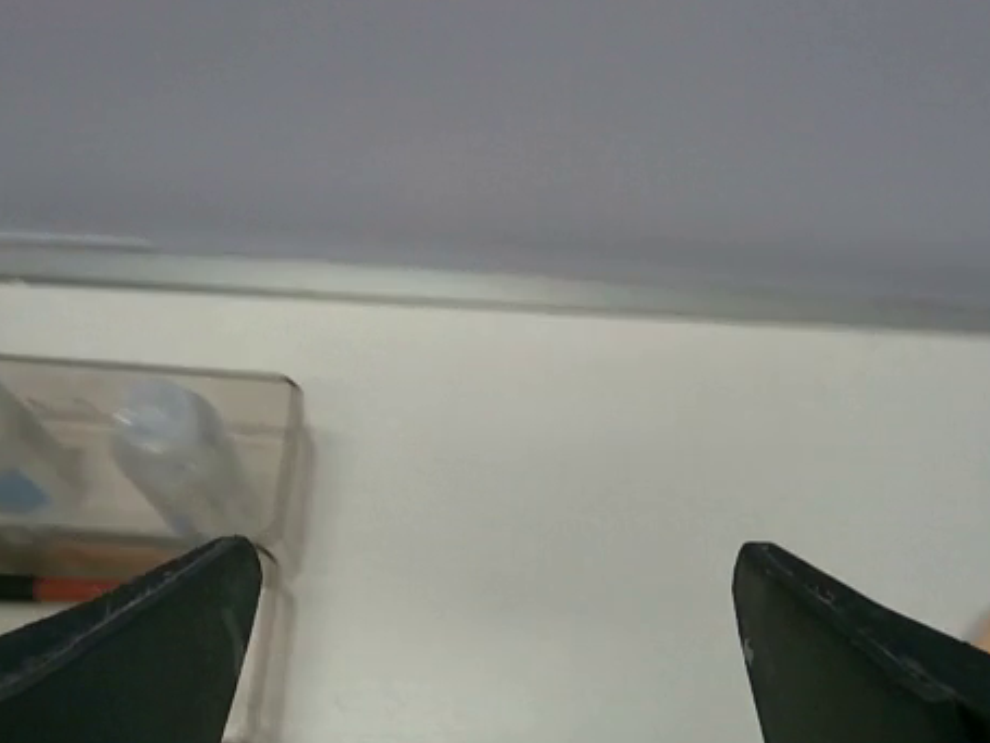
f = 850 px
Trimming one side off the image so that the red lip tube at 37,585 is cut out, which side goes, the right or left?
Left.

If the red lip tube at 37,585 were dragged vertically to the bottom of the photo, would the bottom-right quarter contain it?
No.

